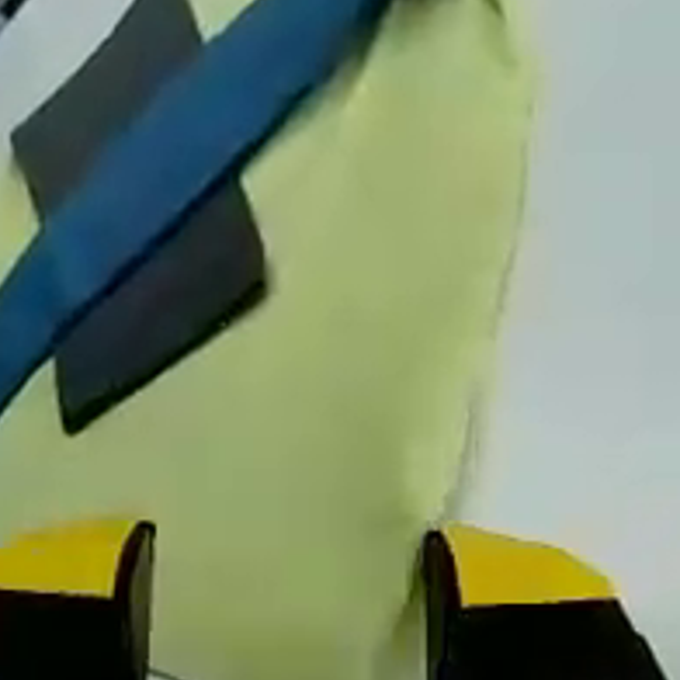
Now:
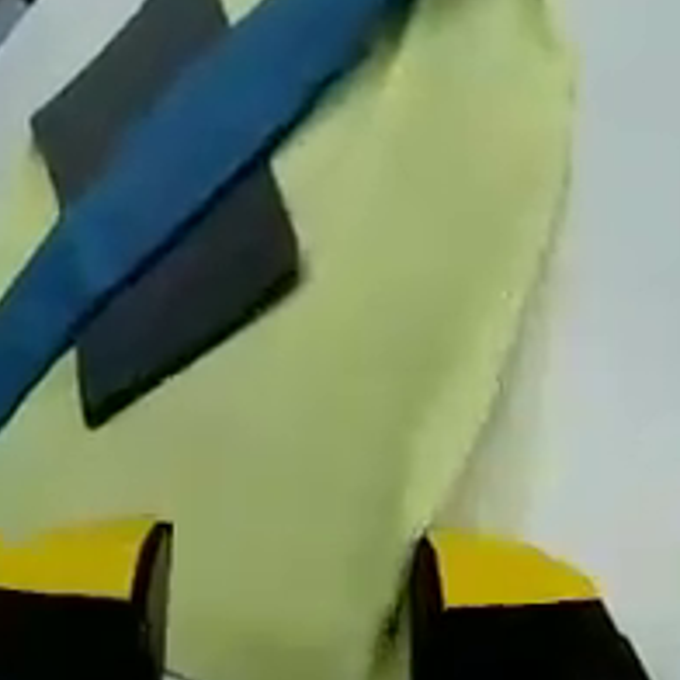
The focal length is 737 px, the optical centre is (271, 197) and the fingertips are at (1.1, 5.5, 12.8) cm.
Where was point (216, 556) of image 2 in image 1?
[198, 562]
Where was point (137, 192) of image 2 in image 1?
[114, 205]
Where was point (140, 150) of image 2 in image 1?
[117, 165]
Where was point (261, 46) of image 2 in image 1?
[234, 63]
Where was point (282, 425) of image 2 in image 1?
[253, 429]
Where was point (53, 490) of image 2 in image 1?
[34, 497]
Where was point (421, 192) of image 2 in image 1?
[383, 205]
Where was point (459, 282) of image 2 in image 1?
[423, 293]
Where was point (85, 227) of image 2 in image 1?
[64, 238]
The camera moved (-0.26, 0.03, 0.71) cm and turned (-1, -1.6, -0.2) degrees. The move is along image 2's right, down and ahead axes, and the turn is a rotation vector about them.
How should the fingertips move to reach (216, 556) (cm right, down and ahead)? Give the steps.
In image 1: (198, 562)
Lens distortion: too large to triangulate
Estimated depth ≈ 15.5 cm
Right of the camera ≈ -1.3 cm
Down from the camera ≈ 8.3 cm
From the fingertips = (right, down, depth) - fingertips = (-1.3, 8.3, 15.5) - (1.1, 5.5, 12.8) = (-2.4, 2.8, 2.7) cm
Would closing now pinch that exact spot? no
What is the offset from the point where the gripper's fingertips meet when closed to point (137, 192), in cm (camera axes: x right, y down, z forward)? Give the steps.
In image 1: (114, 205)
Lens distortion: small
Without the rotation = (114, 205) rotated by (1, 1.6, 0.2) degrees = (135, 192)
Shift in x = 135 - 137 = -2 px, too small to triangulate
Estimated depth ≈ 30.0 cm
Right of the camera = (x - centre x) × depth / focal length = (137 - 271) × 30.0 / 737 = -5.5 cm
Down from the camera = (y - centre y) × depth / focal length = (192 - 197) × 30.0 / 737 = -0.2 cm
From the fingertips = (right, down, depth) - fingertips = (-5.5, -0.2, 30.0) - (1.1, 5.5, 12.8) = (-6.6, -5.7, 17.2) cm
Would closing now pinch that exact spot? no
